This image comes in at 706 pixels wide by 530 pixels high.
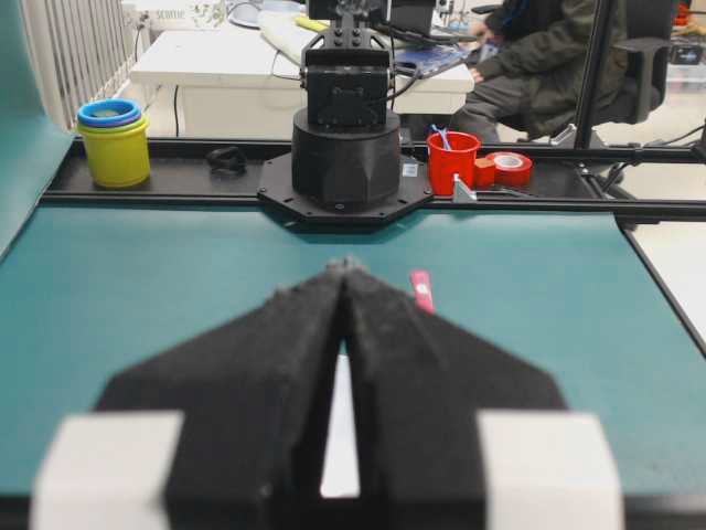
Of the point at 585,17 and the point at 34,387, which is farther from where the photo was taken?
the point at 585,17

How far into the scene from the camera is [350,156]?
72.2cm

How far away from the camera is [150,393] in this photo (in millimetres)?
62

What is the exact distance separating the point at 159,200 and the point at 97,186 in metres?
0.09

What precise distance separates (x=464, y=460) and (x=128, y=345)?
55.7 centimetres

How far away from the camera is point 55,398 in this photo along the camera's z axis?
1.713 ft

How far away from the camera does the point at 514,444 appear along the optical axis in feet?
0.19

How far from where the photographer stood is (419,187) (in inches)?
32.37

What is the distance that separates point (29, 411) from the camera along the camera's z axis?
0.51 metres

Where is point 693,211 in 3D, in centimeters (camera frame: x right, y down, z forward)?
(42.2, -5.8, 83.6)

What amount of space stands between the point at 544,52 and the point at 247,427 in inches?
76.99

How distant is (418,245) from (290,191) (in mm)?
159

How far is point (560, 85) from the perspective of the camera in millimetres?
1883

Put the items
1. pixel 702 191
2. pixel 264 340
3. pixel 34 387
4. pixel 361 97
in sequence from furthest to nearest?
1. pixel 702 191
2. pixel 361 97
3. pixel 34 387
4. pixel 264 340

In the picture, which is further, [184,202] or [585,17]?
[585,17]

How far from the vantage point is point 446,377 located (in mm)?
66

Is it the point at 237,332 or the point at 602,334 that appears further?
the point at 602,334

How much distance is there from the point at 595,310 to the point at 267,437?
0.64m

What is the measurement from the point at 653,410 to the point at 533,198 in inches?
13.77

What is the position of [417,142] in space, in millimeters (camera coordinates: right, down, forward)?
(103, -156, 935)

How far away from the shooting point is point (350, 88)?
699 millimetres

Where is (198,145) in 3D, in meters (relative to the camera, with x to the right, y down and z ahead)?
(-0.186, -0.150, 0.917)

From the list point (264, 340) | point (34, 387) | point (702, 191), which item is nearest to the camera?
point (264, 340)
